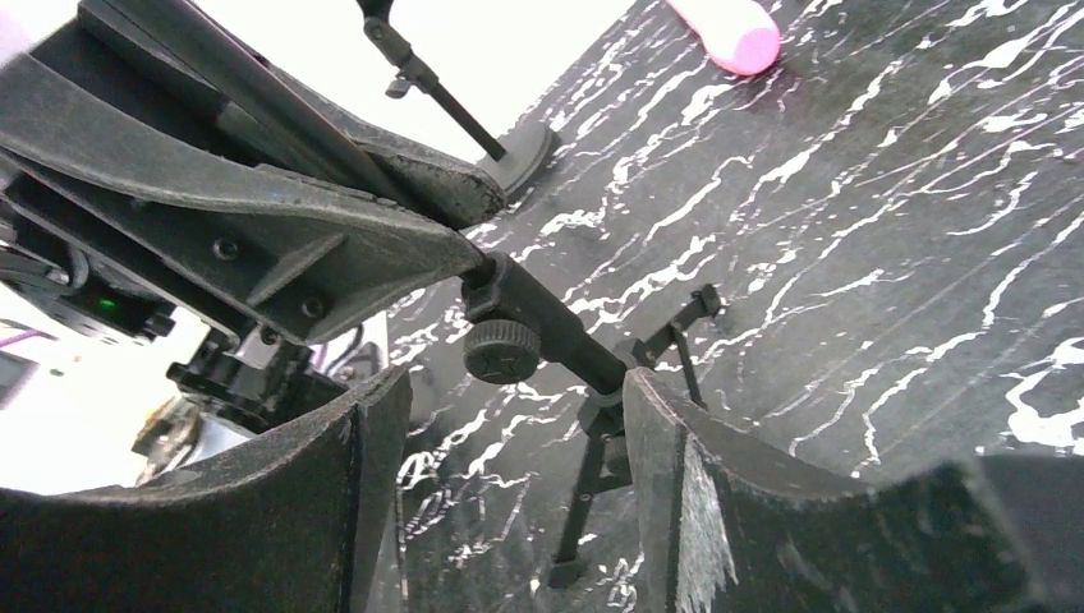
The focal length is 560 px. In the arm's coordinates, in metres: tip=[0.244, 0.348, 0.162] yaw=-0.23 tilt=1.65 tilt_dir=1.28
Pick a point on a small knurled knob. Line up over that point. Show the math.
Small knurled knob: at (503, 344)
Where the gripper would land: (746, 548)
Error right in the picture ≈ 0.000 m
Error up in the picture ≈ 0.008 m
Picture right, in the arm's axes = (cos(yaw), sin(yaw)) = (cos(-0.23), sin(-0.23)) = (0.974, -0.228)
Picture up, in the arm's axes = (-sin(yaw), cos(yaw)) = (0.228, 0.974)
Move = error right × picture right + error up × picture up = 0.000 × (0.974, -0.228) + 0.008 × (0.228, 0.974) = (0.002, 0.008) m
New position = tip + move = (0.244, 0.348) + (0.002, 0.008) = (0.246, 0.356) m
Length of the move = √(0.002² + 0.008²) = 0.008 m
Lined up to begin with (within 0.02 m)? 0.008 < 0.02, so yes
